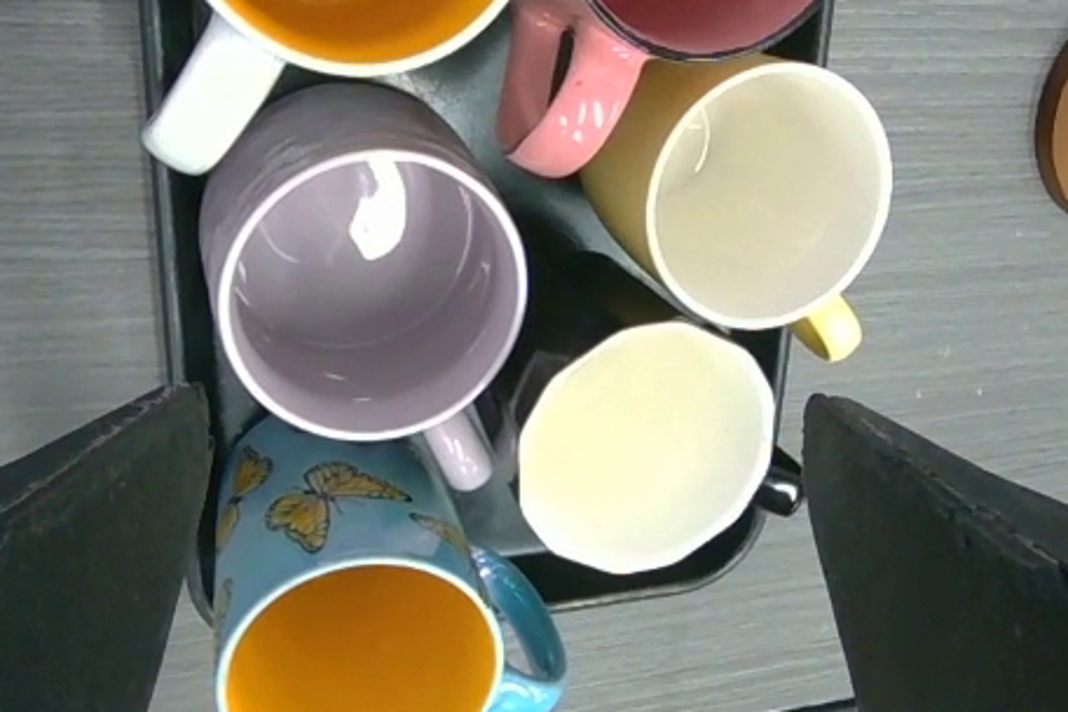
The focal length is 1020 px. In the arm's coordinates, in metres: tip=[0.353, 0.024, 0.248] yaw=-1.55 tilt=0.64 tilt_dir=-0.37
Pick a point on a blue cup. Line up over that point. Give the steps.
Blue cup: at (364, 603)
Where the gripper would land: (336, 154)
Gap right in the picture: about -0.004 m
Gap up in the picture: about -0.148 m
Picture right, in the arm's axes = (cos(yaw), sin(yaw)) = (cos(-1.55), sin(-1.55)) = (0.021, -1.000)
Picture up, in the arm's axes = (-sin(yaw), cos(yaw)) = (1.000, 0.021)
Move = gap right * picture right + gap up * picture up = -0.004 * (0.021, -1.000) + (-0.148) * (1.000, 0.021) = (-0.148, 0.001) m
Goal = tip + move = (0.353, 0.024) + (-0.148, 0.001) = (0.205, 0.025) m
Distance to move = sqrt((-0.148)^2 + 0.001^2) = 0.148 m
Lined up before moving (within 0.02 m)? 0.148 >= 0.02, so no
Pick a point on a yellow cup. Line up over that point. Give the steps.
Yellow cup: at (736, 181)
Where the gripper would land: (336, 154)
Gap right in the picture: about 0.125 m
Gap up in the picture: about -0.005 m
Picture right, in the arm's axes = (cos(yaw), sin(yaw)) = (cos(-1.55), sin(-1.55)) = (0.021, -1.000)
Picture up, in the arm's axes = (-sin(yaw), cos(yaw)) = (1.000, 0.021)
Move = gap right * picture right + gap up * picture up = 0.125 * (0.021, -1.000) + (-0.005) * (1.000, 0.021) = (-0.002, -0.125) m
Goal = tip + move = (0.353, 0.024) + (-0.002, -0.125) = (0.351, -0.101) m
Distance to move = sqrt((-0.002)^2 + (-0.125)^2) = 0.125 m
Lined up before moving (within 0.02 m)? 0.125 >= 0.02, so no
